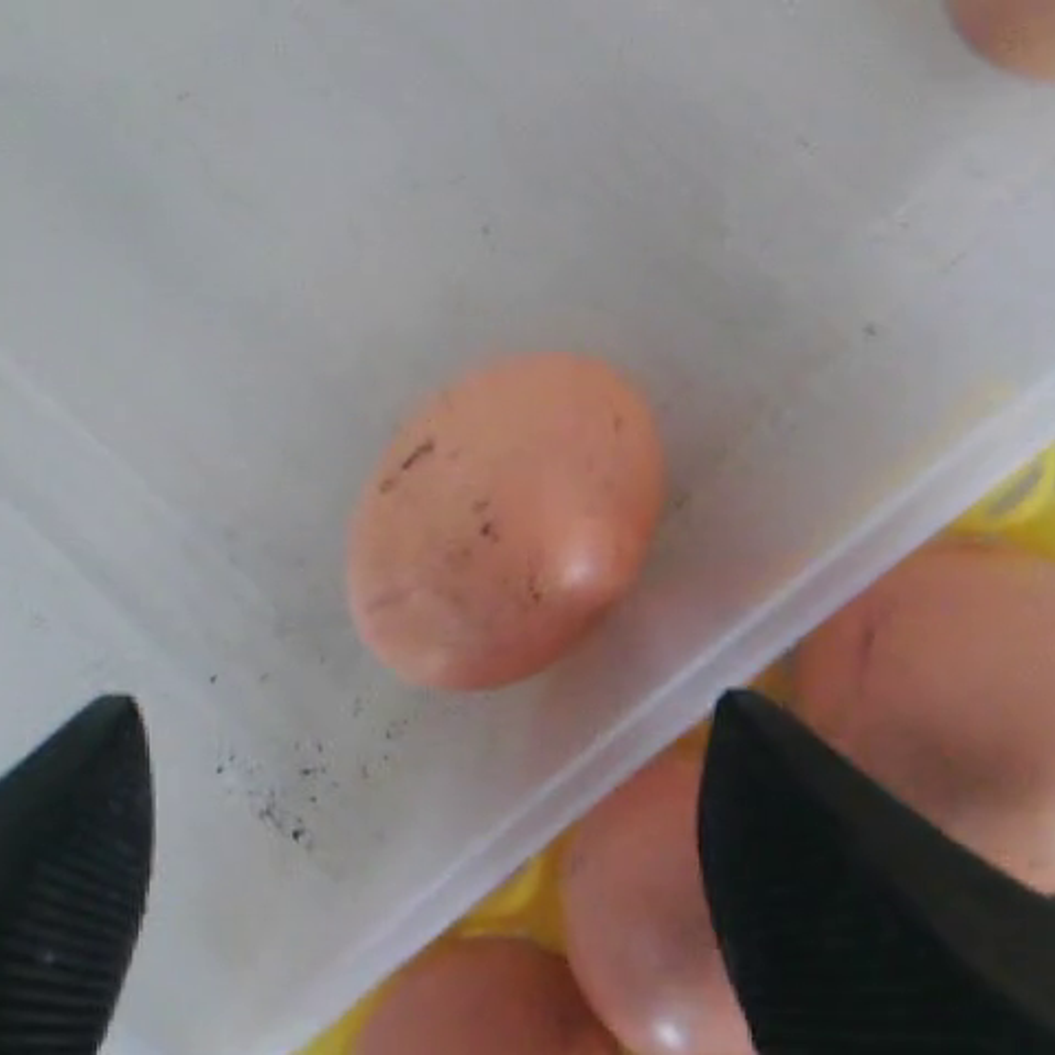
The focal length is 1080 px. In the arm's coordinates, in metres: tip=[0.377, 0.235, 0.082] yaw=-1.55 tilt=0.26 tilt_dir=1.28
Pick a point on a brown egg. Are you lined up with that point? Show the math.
Brown egg: at (511, 504)
Spot straight below the gripper: (476, 652)
Gap right in the image ≈ 0.003 m
Gap up in the image ≈ 0.021 m
Image right, in the arm's axes = (cos(yaw), sin(yaw)) = (cos(-1.55), sin(-1.55)) = (0.021, -1.000)
Image up, in the arm's axes = (-sin(yaw), cos(yaw)) = (1.000, 0.021)
Move = gap right · image right + gap up · image up = 0.003 · (0.021, -1.000) + 0.021 · (1.000, 0.021) = (0.021, -0.003) m
Goal = tip + move = (0.377, 0.235) + (0.021, -0.003) = (0.398, 0.232) m
Length of the move = √(0.021² + (-0.003)²) = 0.021 m
Lined up (within 0.02 m)? 0.021 ≥ 0.02, so no
